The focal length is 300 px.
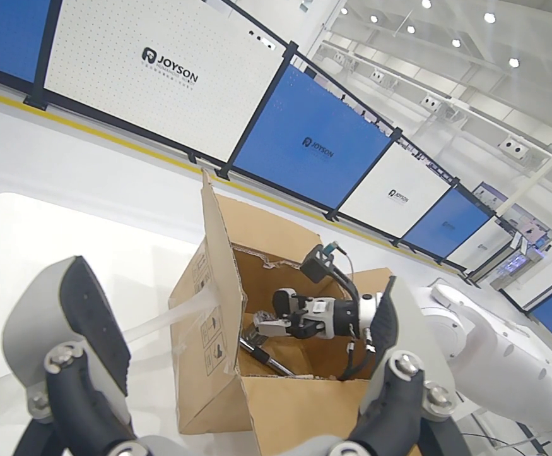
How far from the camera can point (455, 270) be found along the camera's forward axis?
17.023 ft

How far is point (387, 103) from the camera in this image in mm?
7511

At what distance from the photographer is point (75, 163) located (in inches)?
67.79

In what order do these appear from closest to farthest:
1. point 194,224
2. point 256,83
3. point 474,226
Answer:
point 194,224 → point 256,83 → point 474,226

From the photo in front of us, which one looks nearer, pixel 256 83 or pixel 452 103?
pixel 256 83

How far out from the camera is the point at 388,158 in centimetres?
334.6

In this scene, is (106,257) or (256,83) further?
(256,83)

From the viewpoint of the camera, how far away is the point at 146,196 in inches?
74.38

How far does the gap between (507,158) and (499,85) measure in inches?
68.23

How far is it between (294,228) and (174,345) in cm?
34.4

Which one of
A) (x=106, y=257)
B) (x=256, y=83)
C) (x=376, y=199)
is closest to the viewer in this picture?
(x=106, y=257)

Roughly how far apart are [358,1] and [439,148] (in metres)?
4.24

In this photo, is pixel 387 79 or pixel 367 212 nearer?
pixel 367 212

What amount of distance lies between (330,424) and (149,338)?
0.980 ft

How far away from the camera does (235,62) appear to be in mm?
2312

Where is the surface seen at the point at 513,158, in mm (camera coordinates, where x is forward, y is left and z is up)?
(6716, -4870, 1415)

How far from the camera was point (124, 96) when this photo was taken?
2.14m

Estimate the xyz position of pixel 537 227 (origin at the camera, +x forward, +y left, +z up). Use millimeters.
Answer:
(6140, -5031, 17)

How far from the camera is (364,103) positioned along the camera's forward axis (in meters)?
2.90

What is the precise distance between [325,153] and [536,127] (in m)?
6.34

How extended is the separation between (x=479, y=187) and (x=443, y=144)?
121.7 cm

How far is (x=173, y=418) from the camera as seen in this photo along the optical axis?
372mm

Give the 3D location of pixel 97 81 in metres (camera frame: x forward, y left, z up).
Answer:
(2.016, 1.218, 1.013)
